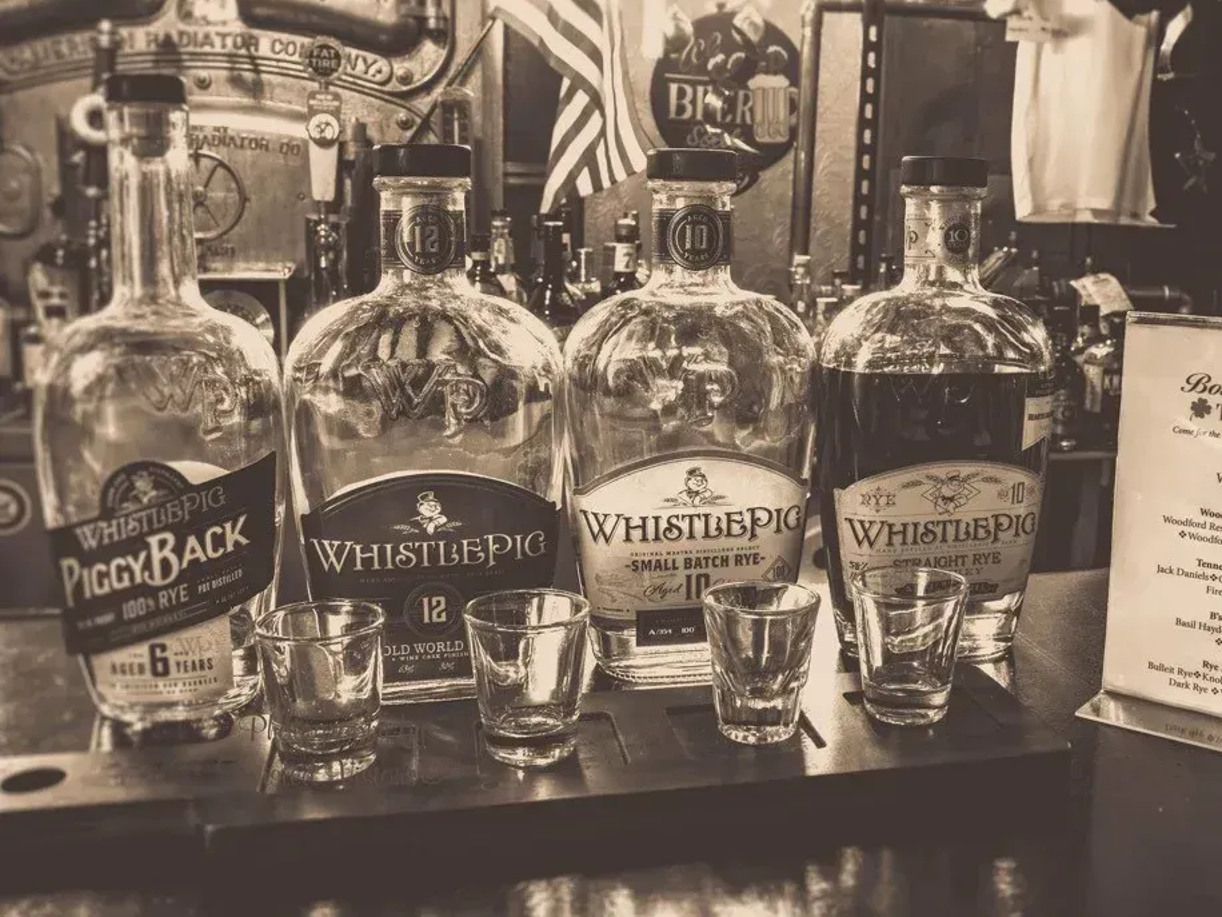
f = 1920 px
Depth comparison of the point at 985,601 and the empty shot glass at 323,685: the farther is the point at 985,601.
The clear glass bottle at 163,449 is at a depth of 80.1 cm.
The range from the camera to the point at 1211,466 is 83.8 cm.
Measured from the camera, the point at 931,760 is 77.3 cm away.
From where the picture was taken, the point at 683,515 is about 88.6 cm away.
